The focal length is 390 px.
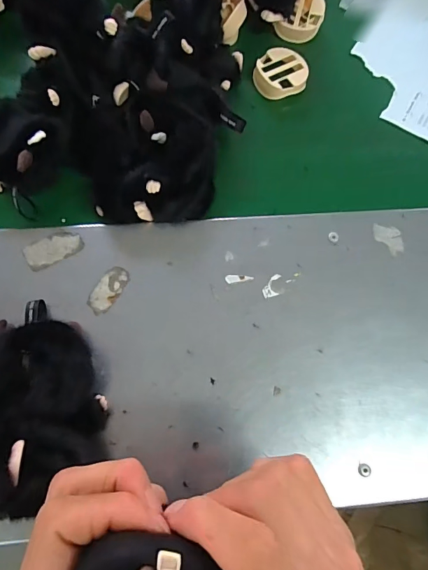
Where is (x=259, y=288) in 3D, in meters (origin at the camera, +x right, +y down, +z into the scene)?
(0.039, 0.003, 0.336)

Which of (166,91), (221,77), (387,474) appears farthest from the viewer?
(221,77)

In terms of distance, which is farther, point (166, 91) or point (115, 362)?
point (166, 91)

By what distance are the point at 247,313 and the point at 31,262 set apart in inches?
7.36

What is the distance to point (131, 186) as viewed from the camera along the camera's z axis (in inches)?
13.14

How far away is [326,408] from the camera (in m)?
0.31

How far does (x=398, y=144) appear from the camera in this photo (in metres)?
0.42

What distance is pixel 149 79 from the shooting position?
0.36m

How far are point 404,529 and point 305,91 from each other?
73.5 centimetres

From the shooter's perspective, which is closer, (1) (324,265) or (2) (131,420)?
(2) (131,420)

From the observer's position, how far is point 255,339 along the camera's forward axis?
12.67 inches

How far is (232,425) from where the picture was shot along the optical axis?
0.30 metres

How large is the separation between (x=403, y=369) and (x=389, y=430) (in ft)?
0.16

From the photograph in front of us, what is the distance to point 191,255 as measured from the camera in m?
0.34

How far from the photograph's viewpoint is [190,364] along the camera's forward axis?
0.31 m

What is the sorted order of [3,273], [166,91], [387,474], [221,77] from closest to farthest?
[387,474] → [3,273] → [166,91] → [221,77]

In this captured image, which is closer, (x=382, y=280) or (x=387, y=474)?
(x=387, y=474)

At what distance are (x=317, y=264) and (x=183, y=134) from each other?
16.1cm

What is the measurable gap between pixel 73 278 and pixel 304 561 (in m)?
0.26

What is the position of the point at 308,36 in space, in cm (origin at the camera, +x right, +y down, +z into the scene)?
(10.8, -28.6, 45.2)

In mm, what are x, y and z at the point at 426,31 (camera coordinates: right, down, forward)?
(249, -297, 462)

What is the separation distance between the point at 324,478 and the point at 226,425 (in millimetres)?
82

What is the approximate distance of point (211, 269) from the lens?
13.38 inches
